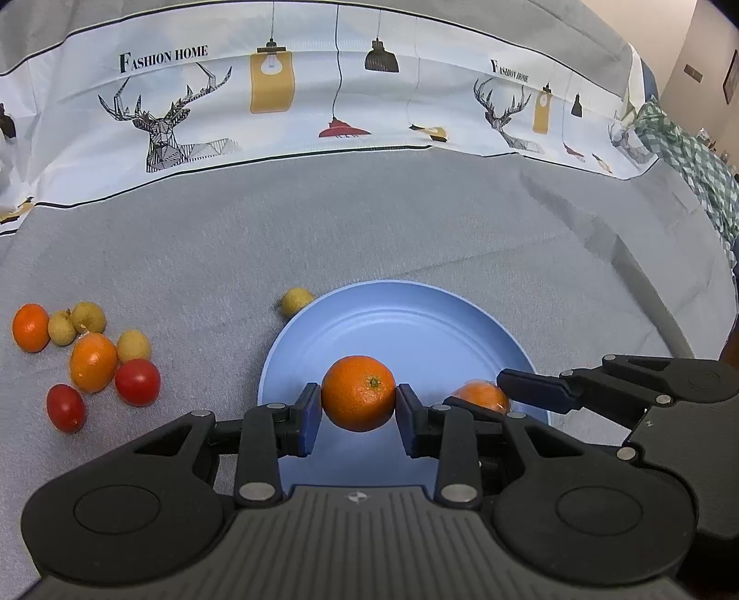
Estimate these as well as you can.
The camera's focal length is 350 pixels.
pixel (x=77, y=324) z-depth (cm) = 19
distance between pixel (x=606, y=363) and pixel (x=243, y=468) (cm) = 18
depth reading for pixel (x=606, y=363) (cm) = 15
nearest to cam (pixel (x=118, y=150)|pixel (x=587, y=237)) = pixel (x=118, y=150)
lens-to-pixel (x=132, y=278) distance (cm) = 25
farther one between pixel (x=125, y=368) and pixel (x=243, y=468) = pixel (x=125, y=368)
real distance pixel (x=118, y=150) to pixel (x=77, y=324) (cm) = 29
